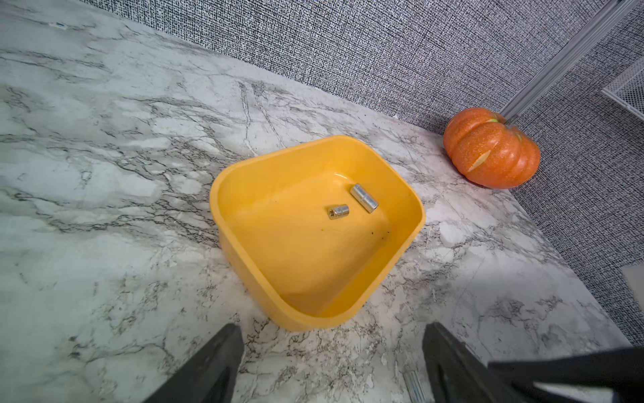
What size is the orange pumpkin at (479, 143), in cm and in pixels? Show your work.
True size ~ 20.9 cm
Edges: (451, 120), (526, 180)
Size in pixels = sqrt((526 - 451)**2 + (180 - 120)**2) = 96 px
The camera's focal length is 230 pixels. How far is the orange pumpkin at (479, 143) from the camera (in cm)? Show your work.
Distance from the camera = focal length * true size / size in pixels = 230 * 20.9 / 96 = 50.1 cm
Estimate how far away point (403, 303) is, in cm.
26.5
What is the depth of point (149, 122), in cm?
26.5
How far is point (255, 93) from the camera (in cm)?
38.9
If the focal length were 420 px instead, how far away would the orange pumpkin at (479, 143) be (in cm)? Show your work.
Distance from the camera = focal length * true size / size in pixels = 420 * 20.9 / 96 = 91.4 cm
